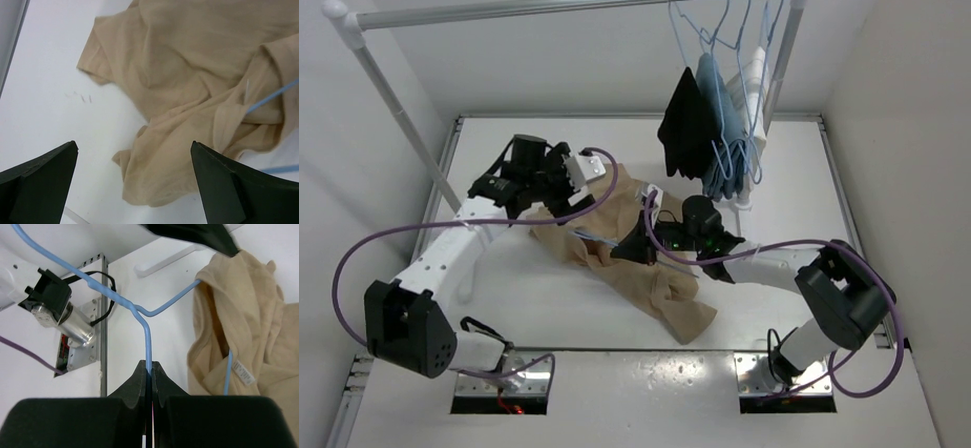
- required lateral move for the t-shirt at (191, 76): right
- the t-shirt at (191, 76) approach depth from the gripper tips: 16.7 cm
